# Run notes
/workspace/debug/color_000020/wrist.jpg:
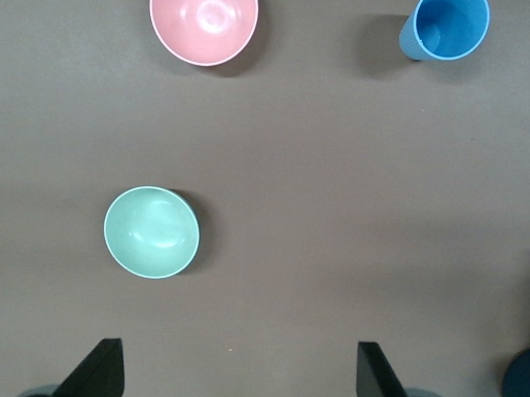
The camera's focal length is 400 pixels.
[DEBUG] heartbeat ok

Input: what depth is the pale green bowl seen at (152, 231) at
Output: 61.1 centimetres
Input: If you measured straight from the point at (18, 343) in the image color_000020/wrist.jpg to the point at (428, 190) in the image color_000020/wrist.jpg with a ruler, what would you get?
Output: 71.0 centimetres
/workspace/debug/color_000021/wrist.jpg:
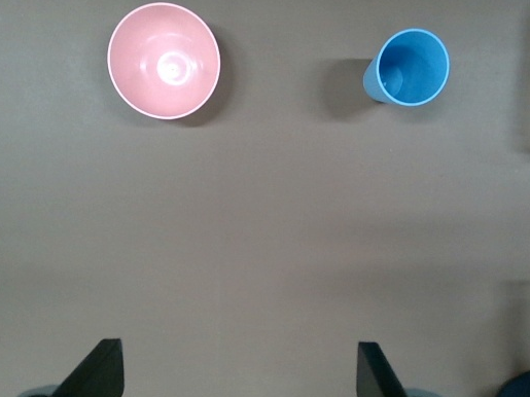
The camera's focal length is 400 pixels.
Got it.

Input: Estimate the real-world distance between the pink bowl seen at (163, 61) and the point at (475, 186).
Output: 46.7 centimetres
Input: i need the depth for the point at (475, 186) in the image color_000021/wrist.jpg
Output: 57.1 centimetres
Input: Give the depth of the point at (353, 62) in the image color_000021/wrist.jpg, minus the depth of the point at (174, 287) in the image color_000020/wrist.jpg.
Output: -9.3 centimetres
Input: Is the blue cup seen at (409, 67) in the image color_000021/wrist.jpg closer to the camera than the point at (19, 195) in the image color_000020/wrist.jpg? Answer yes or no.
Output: Yes
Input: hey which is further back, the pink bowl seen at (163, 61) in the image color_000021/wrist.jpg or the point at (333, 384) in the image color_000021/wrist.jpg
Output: The point at (333, 384) in the image color_000021/wrist.jpg
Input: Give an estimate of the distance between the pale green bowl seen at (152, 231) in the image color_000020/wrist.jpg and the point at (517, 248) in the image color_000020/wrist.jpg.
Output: 55.5 centimetres
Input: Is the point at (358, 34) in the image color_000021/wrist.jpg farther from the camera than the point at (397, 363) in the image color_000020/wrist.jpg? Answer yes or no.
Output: No
